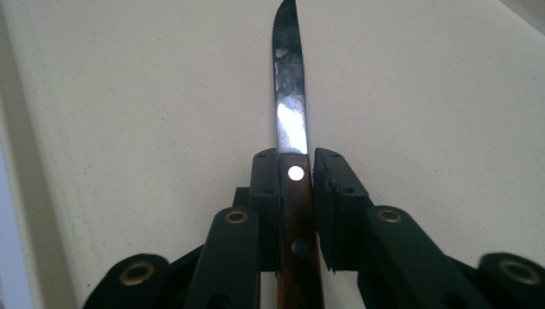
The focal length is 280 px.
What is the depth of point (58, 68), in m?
0.136
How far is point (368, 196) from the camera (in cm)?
7.3
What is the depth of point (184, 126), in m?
0.126
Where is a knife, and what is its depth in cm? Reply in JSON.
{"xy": [300, 280], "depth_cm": 7.9}
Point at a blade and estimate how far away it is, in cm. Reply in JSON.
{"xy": [289, 116], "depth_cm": 10.5}
